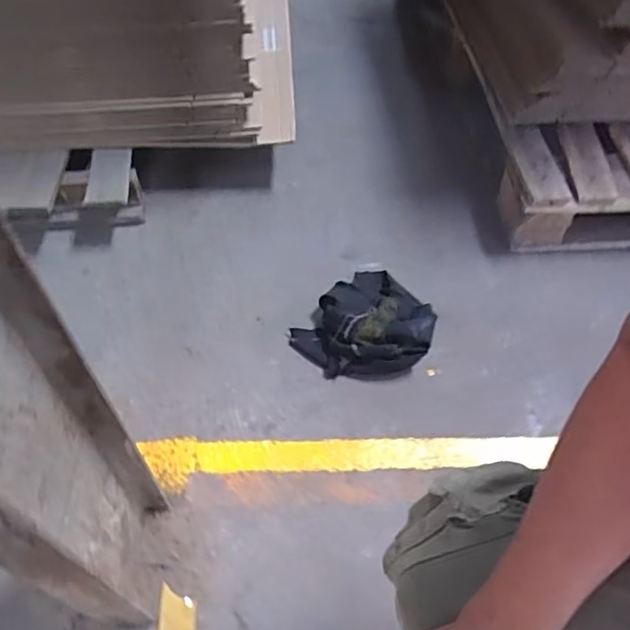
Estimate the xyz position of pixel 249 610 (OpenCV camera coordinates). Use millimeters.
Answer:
(-89, 402, 799)

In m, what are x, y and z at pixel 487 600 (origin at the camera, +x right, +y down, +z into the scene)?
(0.111, 0.184, 0.379)

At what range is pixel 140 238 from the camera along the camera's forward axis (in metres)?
1.190

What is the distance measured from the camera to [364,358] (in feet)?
3.268

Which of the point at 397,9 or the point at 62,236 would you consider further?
the point at 397,9

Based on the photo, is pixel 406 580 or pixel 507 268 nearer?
pixel 406 580

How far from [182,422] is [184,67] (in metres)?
0.640

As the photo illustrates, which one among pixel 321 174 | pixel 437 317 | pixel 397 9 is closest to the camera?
pixel 437 317

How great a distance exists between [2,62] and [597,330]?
115.4 cm

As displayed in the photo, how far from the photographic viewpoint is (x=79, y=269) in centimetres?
113.1

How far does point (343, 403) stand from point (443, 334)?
0.754 feet

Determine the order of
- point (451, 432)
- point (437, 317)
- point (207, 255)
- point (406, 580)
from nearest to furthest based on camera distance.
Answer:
point (406, 580), point (451, 432), point (437, 317), point (207, 255)

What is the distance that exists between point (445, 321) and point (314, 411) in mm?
303

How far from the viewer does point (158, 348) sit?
1.046m

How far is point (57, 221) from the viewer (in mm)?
1169

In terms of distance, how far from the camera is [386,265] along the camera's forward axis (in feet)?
3.838

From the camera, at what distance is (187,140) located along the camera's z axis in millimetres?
1170

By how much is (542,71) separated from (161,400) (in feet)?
3.128

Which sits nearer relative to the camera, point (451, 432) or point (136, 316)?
point (451, 432)

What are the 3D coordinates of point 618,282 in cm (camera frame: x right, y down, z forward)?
(58.9, -6.2, 114.4)

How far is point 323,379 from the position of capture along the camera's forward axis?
101.2 cm

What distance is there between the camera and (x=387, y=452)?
3.087 ft

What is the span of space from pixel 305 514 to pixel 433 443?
235 millimetres
